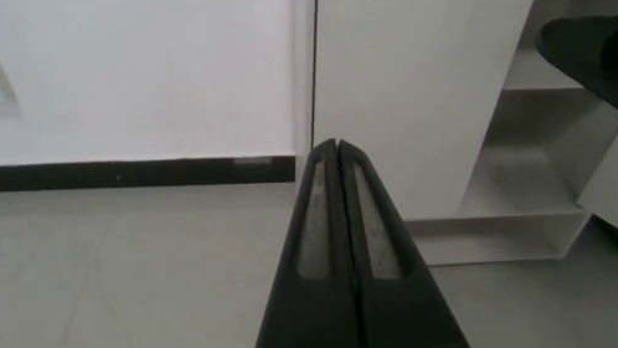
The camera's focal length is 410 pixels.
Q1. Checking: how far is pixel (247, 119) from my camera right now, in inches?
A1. Roughly 36.2 in.

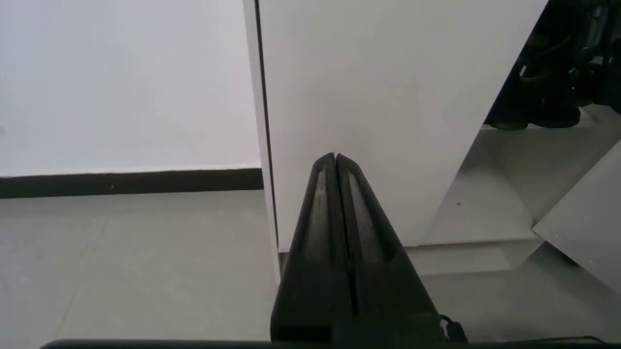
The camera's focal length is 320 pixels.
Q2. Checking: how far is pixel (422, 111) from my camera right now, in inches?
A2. Roughly 14.7 in.

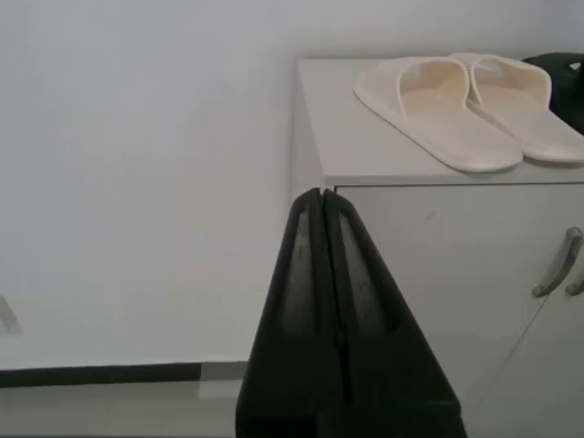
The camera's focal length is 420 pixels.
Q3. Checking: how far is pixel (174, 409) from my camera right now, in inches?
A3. Roughly 40.5 in.

